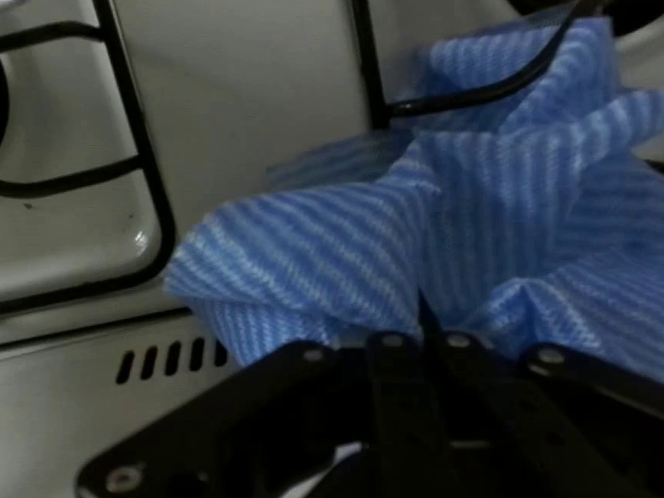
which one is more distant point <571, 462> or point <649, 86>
point <649, 86>
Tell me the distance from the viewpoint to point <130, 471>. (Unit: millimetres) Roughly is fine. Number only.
84
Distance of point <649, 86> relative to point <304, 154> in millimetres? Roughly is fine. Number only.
164
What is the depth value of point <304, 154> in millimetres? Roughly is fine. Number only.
248
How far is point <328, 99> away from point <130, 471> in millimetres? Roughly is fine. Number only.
192
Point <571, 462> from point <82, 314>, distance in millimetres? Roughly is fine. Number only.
239
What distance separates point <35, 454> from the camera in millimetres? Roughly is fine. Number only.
201
